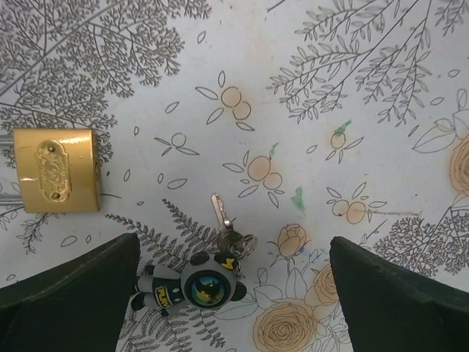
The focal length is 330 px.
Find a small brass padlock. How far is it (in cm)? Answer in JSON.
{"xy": [57, 160], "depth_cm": 13.6}
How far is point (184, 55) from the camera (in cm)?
14.4
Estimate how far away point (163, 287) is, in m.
0.157
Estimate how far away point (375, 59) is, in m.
0.158
